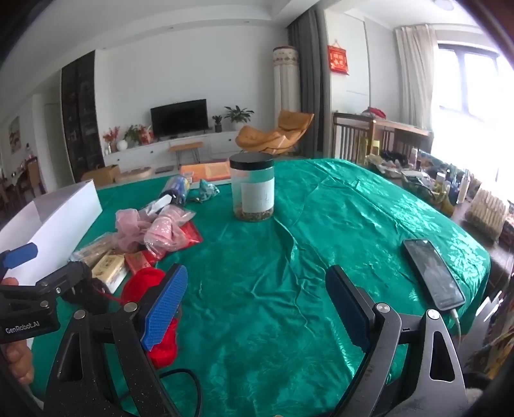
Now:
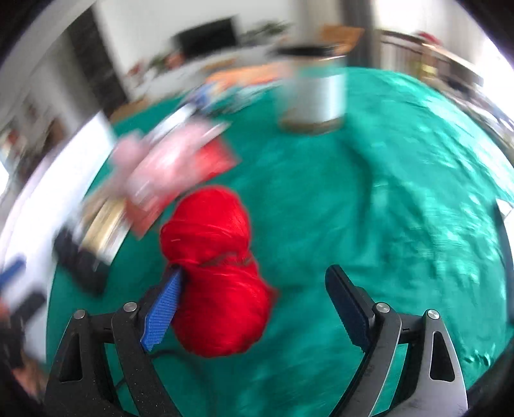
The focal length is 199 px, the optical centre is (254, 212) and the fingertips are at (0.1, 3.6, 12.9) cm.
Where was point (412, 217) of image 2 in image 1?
[316, 264]
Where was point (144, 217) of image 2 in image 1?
[140, 268]
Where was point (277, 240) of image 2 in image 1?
[226, 283]
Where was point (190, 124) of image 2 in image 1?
[172, 207]
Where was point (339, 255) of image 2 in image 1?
[265, 287]
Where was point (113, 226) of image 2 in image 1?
[115, 271]
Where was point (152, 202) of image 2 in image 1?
[148, 258]
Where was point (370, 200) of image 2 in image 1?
[289, 257]
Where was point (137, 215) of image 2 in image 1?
[133, 267]
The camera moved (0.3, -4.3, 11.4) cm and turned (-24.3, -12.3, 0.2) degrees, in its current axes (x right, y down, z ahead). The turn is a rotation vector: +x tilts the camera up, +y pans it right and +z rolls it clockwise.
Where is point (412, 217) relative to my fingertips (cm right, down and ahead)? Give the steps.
In image 1: (316, 264)
Lens distortion: too large to triangulate
Estimated depth ≈ 14.1 cm
Right of the camera ≈ 14.6 cm
Down from the camera ≈ 0.4 cm
Offset = (right, down, depth) - fingertips = (14.6, 0.4, 14.1) - (0.1, 3.6, 12.9) = (14.5, -3.2, 1.2) cm
Between the fingers? no
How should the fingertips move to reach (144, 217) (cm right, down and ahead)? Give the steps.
In image 1: (140, 268)
Lens distortion: too large to triangulate
Estimated depth ≈ 18.6 cm
Right of the camera ≈ -11.6 cm
Down from the camera ≈ 0.5 cm
Offset = (right, down, depth) - fingertips = (-11.6, 0.5, 18.6) - (0.1, 3.6, 12.9) = (-11.7, -3.1, 5.7) cm
Between the fingers? no
